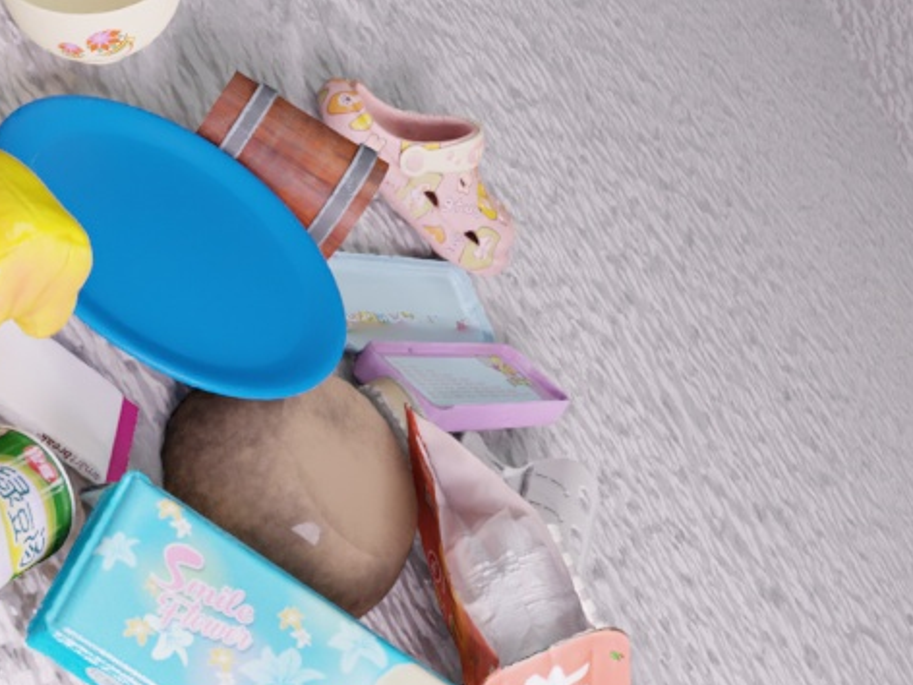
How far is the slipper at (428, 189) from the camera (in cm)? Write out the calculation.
Edges: (325, 81), (509, 259)
True span across the line of sight ≈ 18.7 cm
Apparent span = √((509 - 325)² + (259 - 81)²) = 256 px
Focal length ≈ 1770 px
Distance = focal length · true span / apparent span = 1770 · 18.7 / 256 = 129.3 cm
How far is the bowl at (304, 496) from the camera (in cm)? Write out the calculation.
Edges: (182, 396), (412, 549)
True span across the line of sight ≈ 15.6 cm
Apparent span = √((412 - 182)² + (549 - 396)²) = 276 px
Distance = focal length · true span / apparent span = 1770 · 15.6 / 276 = 100.0 cm
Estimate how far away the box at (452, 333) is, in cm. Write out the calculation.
Edges: (346, 252), (492, 430)
True span across the line of sight ≈ 16.0 cm
Apparent span = √((492 - 346)² + (430 - 252)²) = 230 px
Distance = focal length · true span / apparent span = 1770 · 16.0 / 230 = 123.1 cm
